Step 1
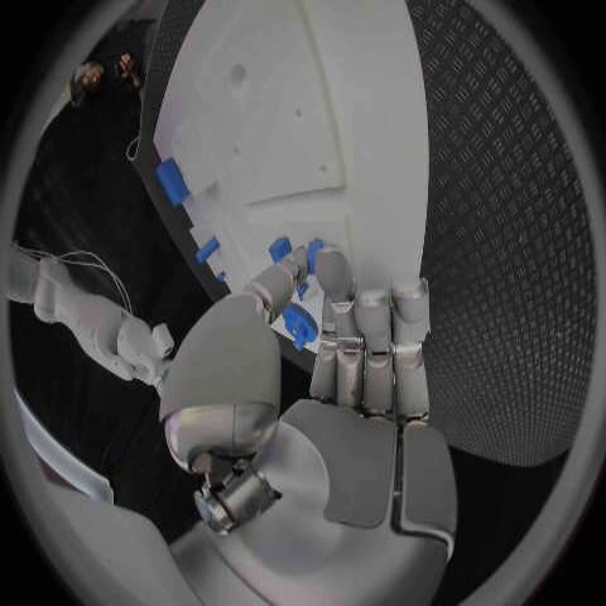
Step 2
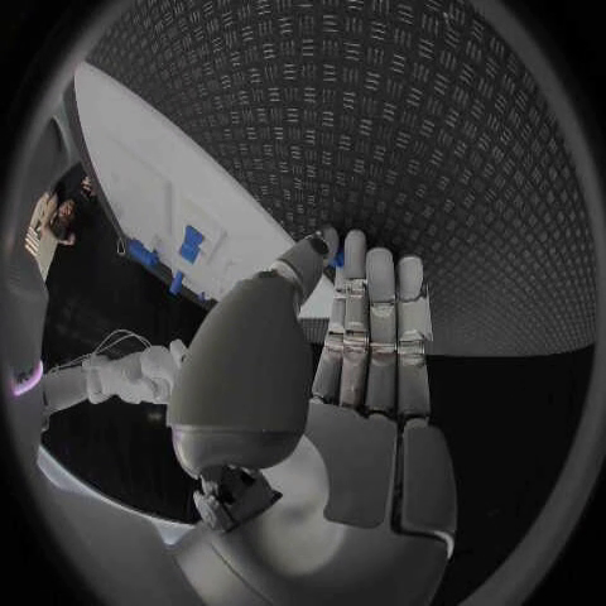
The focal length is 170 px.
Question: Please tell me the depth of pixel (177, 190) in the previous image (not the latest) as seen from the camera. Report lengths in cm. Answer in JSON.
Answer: {"value_cm": 19.5}

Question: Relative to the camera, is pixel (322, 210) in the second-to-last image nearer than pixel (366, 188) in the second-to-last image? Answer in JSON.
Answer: {"value": false}

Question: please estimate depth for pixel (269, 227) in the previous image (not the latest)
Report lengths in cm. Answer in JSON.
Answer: {"value_cm": 15.3}

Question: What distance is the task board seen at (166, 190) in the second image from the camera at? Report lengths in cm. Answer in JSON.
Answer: {"value_cm": 12.1}

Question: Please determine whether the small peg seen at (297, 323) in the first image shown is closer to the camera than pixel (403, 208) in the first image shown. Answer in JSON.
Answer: {"value": false}

